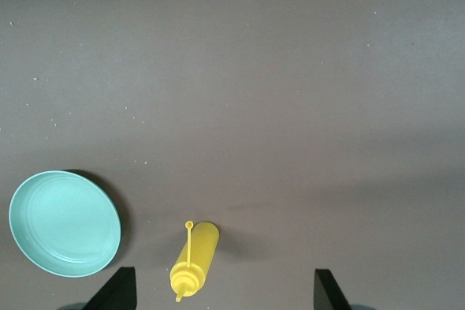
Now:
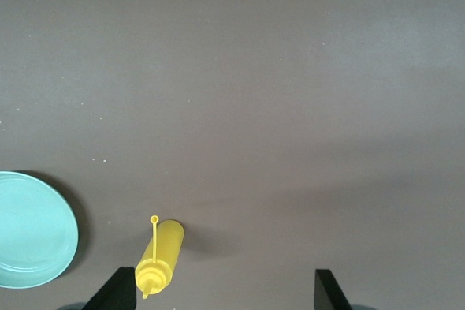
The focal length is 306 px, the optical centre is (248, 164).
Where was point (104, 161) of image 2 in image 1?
[145, 163]
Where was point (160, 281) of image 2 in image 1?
[193, 285]
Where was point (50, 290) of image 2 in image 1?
[96, 280]
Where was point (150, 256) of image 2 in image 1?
[185, 260]
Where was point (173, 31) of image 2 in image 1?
[212, 36]
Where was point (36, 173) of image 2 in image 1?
[85, 173]
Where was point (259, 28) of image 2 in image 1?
[299, 30]
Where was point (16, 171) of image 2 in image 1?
[68, 170]
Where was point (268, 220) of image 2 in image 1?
[303, 227]
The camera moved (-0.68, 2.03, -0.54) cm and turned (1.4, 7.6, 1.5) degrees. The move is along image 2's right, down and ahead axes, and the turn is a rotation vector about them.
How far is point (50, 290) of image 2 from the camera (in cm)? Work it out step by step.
Same point in image 1: (96, 280)
Lens distortion: small
Without the rotation = (96, 280) rotated by (-1.4, -7.6, -1.5) degrees = (43, 303)
Parallax in y = 303 - 290 = 13 px
Pixels from centre = 303 - 164 = 139 px
Depth = (focal length * move down - pixels from centre * move ahead) / parallax = (306 * 2.03 - 139 * (-0.54)) / 13 = (621.18 - (-75.06)) / 13 = 696.24 / 13 = 53.6 cm
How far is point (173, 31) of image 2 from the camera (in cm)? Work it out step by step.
Same point in image 1: (212, 36)
Lens distortion: small
Without the rotation = (212, 36) rotated by (-1.4, -7.6, -1.5) degrees = (167, 43)
Parallax in y = 43 - 31 = 12 px
Pixels from centre = 43 - 164 = -121 px
Depth = (focal length * move down - pixels from centre * move ahead) / parallax = (306 * 2.03 - (-121) * (-0.54)) / 12 = (621.18 - 65.34) / 12 = 555.84 / 12 = 46.3 cm
